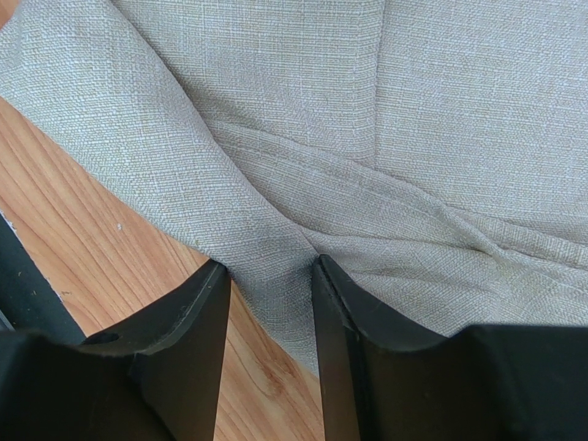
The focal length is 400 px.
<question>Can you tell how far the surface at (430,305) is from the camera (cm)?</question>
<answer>Approximately 16.2 cm.</answer>
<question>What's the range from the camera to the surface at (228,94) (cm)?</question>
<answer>Roughly 14.7 cm from the viewpoint.</answer>
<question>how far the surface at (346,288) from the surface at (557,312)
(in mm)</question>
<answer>It's about 110 mm.</answer>
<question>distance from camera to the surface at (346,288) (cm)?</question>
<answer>The surface at (346,288) sits about 10.8 cm away.</answer>
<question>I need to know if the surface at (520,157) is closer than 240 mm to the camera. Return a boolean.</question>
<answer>true</answer>
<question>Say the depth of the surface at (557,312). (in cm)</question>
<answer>16.5 cm or so.</answer>
